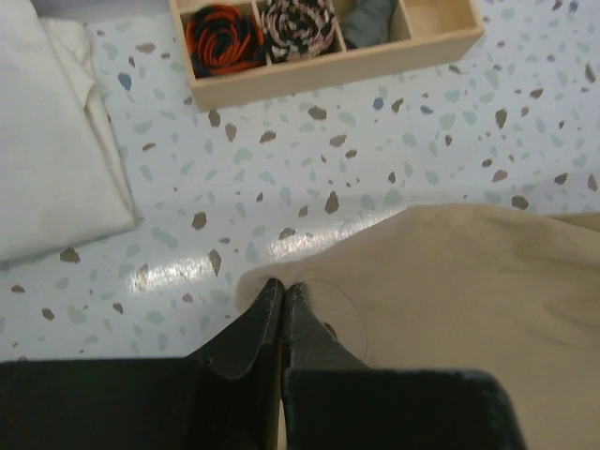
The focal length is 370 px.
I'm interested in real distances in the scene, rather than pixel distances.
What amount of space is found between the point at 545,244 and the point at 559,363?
0.420 feet

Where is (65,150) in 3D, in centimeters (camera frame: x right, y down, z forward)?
(-22.9, -7.4, 34.4)

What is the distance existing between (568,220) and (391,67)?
0.777ft

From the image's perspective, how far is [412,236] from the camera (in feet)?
1.160

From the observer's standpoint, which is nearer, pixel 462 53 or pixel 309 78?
pixel 309 78

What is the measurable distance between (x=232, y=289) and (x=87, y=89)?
248 millimetres

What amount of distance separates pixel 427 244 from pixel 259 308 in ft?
0.909

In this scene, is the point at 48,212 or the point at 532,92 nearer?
the point at 48,212

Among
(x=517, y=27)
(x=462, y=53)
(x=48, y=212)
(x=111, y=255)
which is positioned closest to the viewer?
(x=48, y=212)

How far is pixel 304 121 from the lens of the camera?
402 millimetres

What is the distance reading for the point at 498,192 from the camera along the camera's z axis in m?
0.414

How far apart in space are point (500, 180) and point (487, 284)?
13.0 centimetres

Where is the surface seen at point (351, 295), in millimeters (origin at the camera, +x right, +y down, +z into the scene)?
(44, 66, 357)

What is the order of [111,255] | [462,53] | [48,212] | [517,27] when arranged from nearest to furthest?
[48,212], [111,255], [462,53], [517,27]

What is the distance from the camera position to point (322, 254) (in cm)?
37.1

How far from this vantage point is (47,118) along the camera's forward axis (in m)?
0.345

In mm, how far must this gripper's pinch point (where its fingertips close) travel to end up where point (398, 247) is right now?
228

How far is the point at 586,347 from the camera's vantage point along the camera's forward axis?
36.5 cm

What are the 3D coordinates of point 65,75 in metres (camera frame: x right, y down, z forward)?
(-0.239, -0.151, 0.358)

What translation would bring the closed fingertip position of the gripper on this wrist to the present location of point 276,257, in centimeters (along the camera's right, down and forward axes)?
(-2.3, 0.6, 23.1)

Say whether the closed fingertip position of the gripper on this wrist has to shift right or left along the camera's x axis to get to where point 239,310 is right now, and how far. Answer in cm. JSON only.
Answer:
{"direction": "left", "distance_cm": 5.7}

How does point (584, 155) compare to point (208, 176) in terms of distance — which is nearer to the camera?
point (208, 176)

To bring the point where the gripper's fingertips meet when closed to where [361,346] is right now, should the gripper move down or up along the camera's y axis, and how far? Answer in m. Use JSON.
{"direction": "down", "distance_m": 0.093}

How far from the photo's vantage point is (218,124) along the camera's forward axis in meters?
0.391

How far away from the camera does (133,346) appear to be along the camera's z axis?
13.96 inches

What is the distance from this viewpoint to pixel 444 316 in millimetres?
365

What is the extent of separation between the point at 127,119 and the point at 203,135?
82 millimetres
